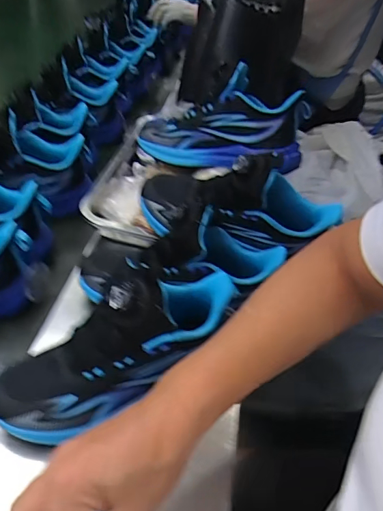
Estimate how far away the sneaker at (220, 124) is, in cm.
63.2
